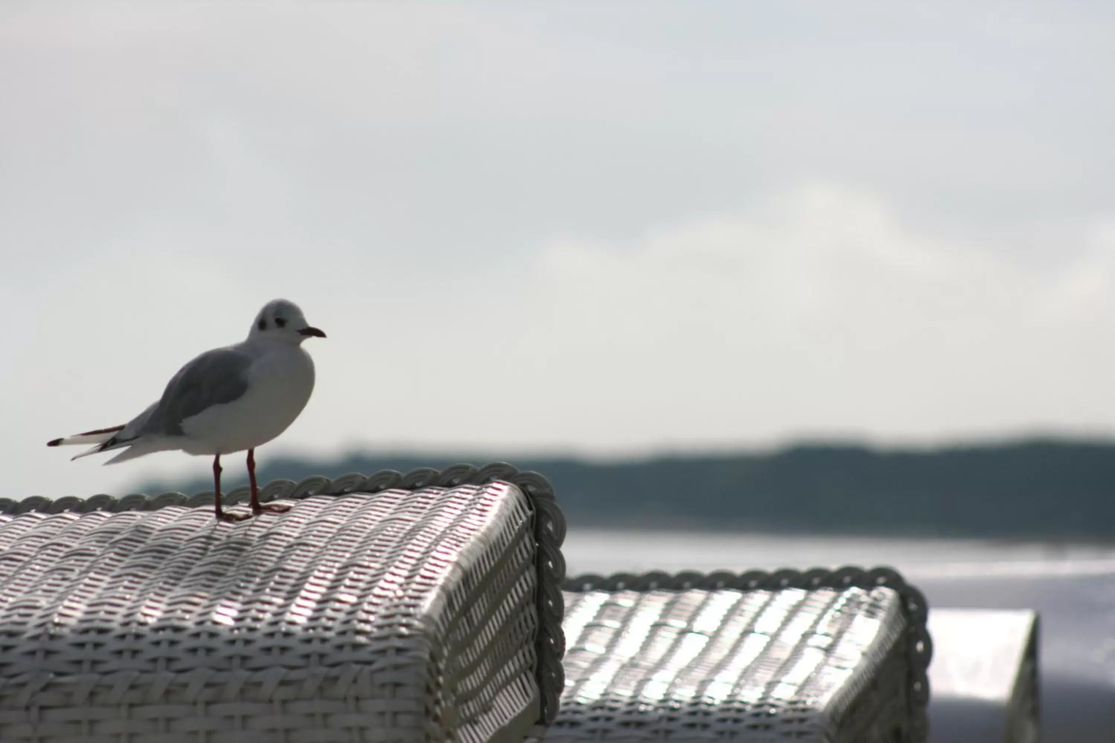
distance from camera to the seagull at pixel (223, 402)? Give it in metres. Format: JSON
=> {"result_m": 2.310}
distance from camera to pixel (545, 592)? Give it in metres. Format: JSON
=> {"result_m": 2.438}
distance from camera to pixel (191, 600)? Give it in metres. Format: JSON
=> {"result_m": 2.045}
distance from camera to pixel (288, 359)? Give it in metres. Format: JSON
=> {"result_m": 2.318}
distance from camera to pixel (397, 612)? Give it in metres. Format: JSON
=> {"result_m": 1.996}
